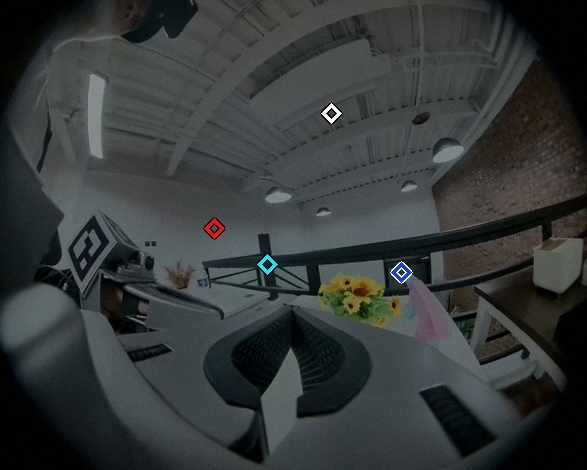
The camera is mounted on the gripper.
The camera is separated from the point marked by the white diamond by 1.78 m.
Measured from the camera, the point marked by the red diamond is 2.94 m away.
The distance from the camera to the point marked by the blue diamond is 4.31 m.
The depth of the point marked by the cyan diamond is 1.00 m.
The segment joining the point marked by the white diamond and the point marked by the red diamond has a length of 3.26 m.
